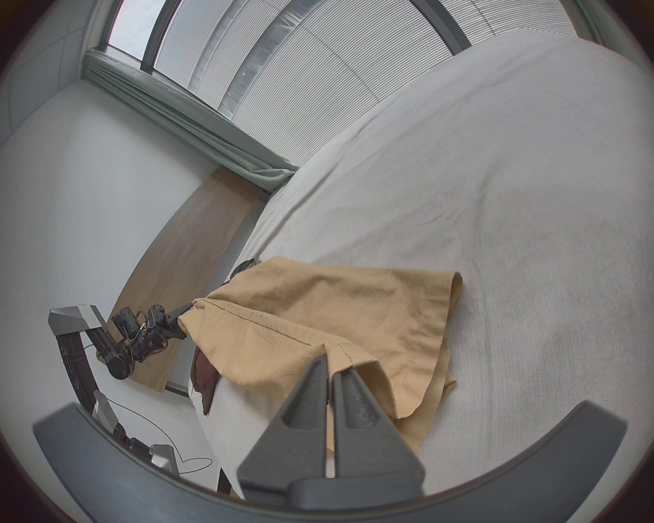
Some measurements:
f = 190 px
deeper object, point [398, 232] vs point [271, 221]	Point [271, 221].
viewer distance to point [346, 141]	27.3 inches.
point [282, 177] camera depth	47.4 inches.
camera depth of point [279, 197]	43.3 inches.
